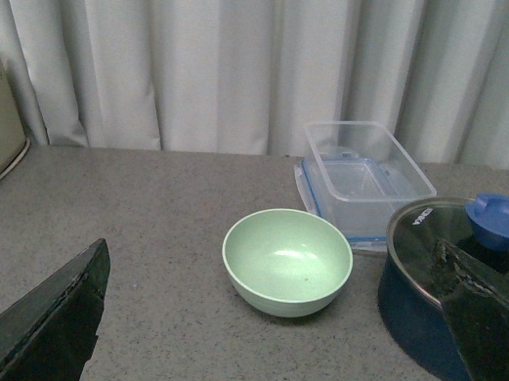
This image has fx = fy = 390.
The real width of the green bowl is roughly 5.1 in.
Measured from the camera, the green bowl is 17.7 in away.
